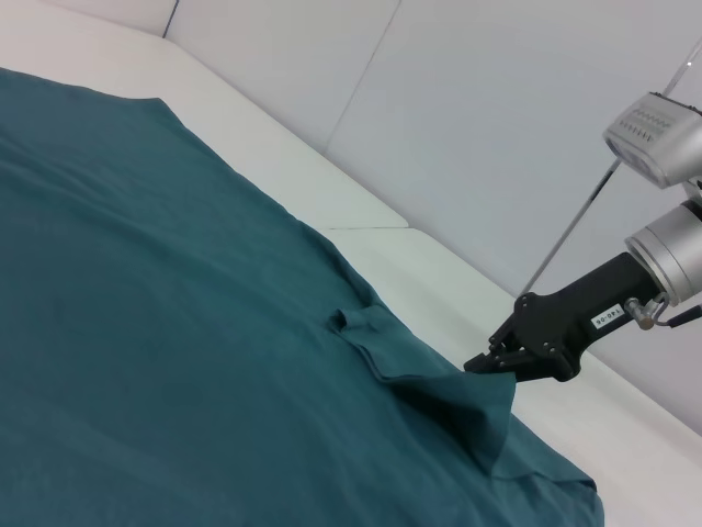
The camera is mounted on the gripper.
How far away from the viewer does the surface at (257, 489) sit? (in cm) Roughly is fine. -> Around 35 cm
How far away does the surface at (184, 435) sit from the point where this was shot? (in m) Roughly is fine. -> Around 0.35 m
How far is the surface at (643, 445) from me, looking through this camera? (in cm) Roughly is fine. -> Around 67 cm
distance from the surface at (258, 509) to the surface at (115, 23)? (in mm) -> Around 959 mm
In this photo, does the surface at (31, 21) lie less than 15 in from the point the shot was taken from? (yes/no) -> No
